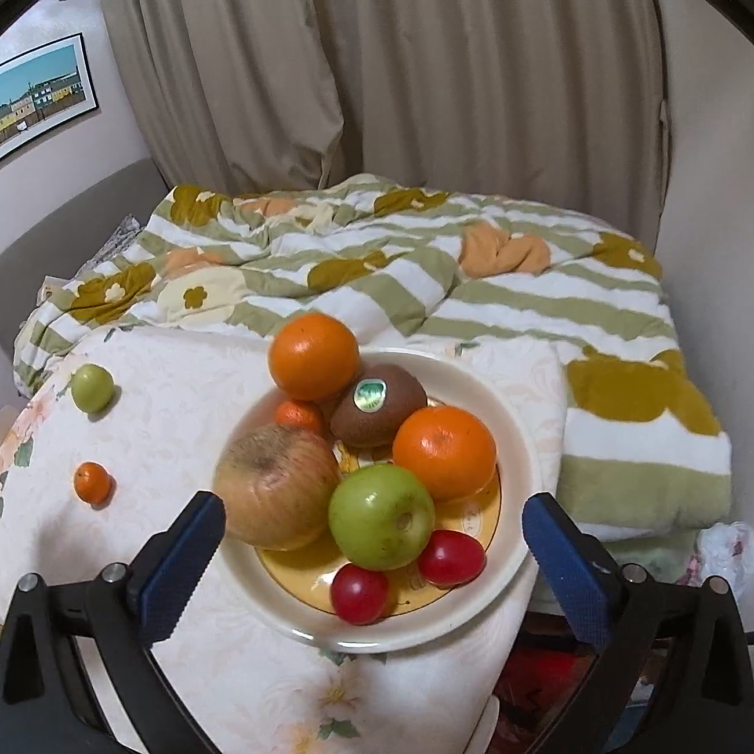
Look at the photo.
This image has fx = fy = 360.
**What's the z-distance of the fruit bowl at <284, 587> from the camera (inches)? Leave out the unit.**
7.1

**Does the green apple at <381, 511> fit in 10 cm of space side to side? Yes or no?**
yes

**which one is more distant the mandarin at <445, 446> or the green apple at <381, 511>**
mandarin

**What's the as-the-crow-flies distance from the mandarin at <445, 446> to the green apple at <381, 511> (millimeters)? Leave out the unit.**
52

